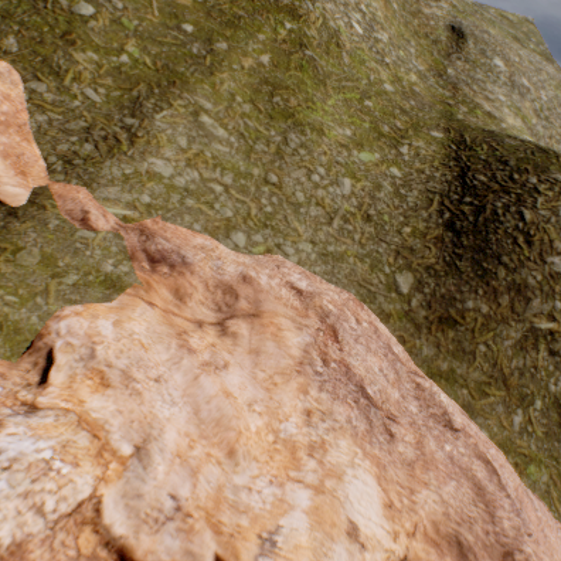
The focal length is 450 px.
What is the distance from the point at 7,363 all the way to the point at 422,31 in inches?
2175

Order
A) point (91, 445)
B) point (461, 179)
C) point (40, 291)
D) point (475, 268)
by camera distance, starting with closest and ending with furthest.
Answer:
point (91, 445) → point (40, 291) → point (475, 268) → point (461, 179)

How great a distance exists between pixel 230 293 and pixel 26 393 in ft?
28.1

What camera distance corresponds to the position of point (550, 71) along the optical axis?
202ft

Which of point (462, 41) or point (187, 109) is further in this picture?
point (462, 41)

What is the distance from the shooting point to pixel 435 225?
29.1m

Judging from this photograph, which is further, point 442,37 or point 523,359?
point 442,37

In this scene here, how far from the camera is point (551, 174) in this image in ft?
99.0

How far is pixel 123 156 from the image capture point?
24.5 m

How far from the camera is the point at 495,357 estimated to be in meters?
25.6

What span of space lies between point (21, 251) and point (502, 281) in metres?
25.4

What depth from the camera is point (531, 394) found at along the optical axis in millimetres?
25578

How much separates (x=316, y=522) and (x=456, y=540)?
617cm

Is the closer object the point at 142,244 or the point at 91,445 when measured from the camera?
the point at 91,445

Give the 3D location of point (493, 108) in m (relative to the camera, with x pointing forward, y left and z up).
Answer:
(45.03, -23.40, 18.85)

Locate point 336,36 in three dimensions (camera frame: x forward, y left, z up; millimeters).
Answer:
(38134, -5075, 22167)

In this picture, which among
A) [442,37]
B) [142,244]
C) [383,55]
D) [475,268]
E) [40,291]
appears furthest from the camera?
[442,37]

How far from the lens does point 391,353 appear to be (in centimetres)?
2345

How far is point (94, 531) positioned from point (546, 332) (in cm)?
2484

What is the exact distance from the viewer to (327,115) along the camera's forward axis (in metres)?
32.2

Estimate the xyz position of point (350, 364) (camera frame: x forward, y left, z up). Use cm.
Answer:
(2167, -342, -381)

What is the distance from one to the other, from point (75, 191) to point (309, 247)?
12140 mm

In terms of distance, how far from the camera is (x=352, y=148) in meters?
31.3
